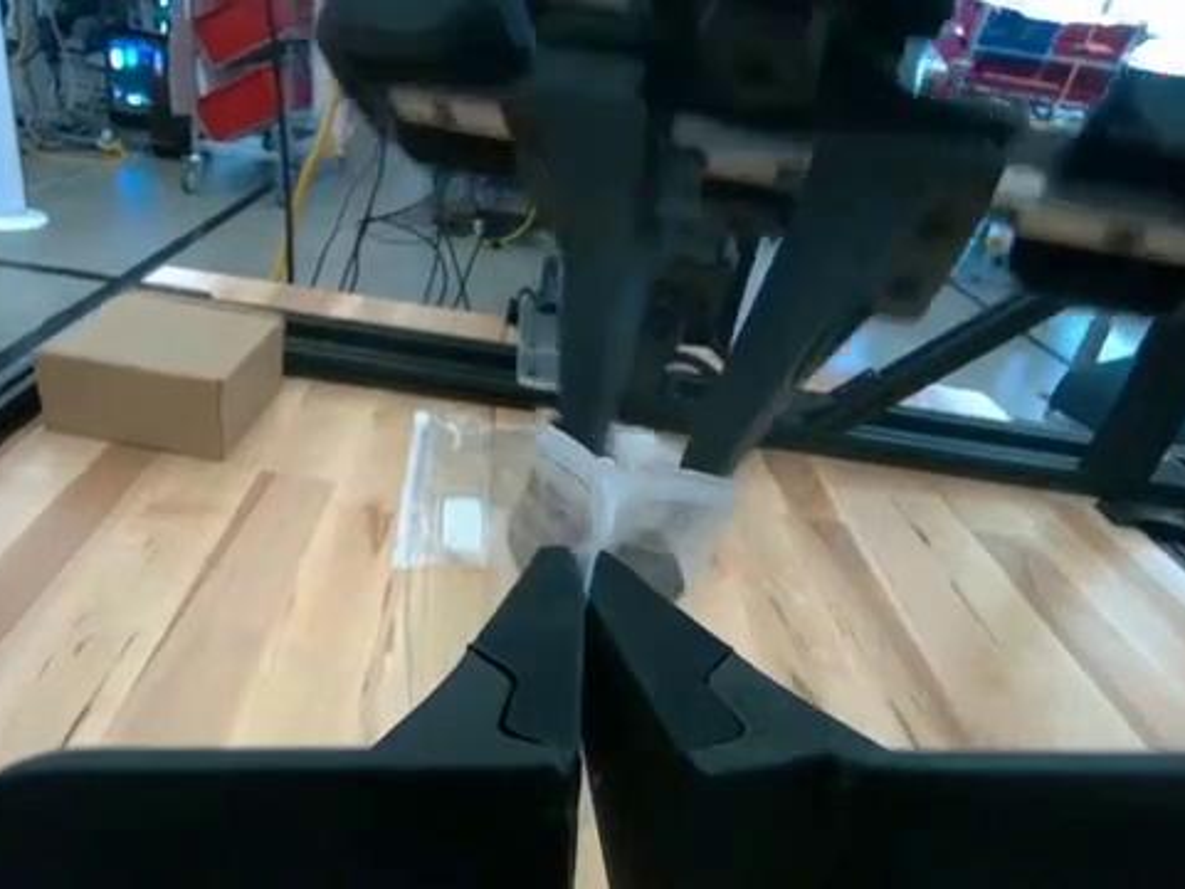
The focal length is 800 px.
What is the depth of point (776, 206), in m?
0.163
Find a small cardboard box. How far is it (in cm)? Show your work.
Pixel: (159, 379)
Edges: (39, 351), (276, 391)
Apparent span = sqrt((276 - 39)^2 + (391 - 351)^2) = 240 px
Actual span ≈ 13.3 cm
Depth = focal length * actual span / apparent span = 800 * 13.3 / 240 = 44.3 cm
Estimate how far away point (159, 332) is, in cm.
47.4
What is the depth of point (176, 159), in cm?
398.6
